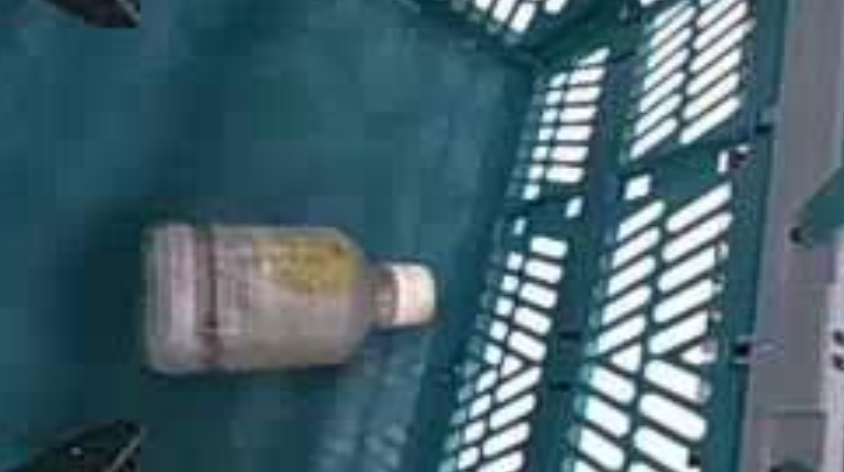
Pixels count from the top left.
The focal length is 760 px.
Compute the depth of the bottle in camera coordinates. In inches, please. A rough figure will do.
Roughly 13 inches.
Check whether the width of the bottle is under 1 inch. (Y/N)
N
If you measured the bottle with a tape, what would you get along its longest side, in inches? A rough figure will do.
I make the bottle about 6 inches.
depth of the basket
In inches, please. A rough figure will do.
Roughly 16 inches from the viewpoint.
